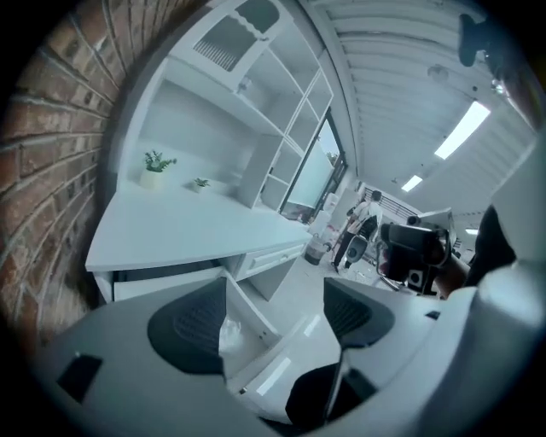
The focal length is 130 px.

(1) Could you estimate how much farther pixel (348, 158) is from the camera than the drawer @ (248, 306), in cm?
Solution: 292
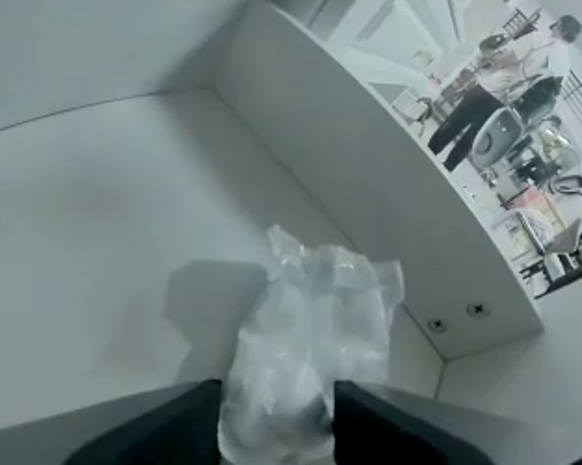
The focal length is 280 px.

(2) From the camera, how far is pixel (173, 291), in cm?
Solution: 12
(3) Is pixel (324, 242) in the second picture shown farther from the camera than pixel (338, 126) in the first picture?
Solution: No
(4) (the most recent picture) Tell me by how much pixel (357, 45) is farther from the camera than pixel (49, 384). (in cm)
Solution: 16
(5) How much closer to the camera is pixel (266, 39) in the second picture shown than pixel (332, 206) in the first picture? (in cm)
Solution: 260
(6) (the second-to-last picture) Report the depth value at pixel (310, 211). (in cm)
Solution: 334
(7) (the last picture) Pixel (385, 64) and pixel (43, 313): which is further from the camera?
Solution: pixel (385, 64)
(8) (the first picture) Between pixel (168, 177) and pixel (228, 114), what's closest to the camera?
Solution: pixel (168, 177)
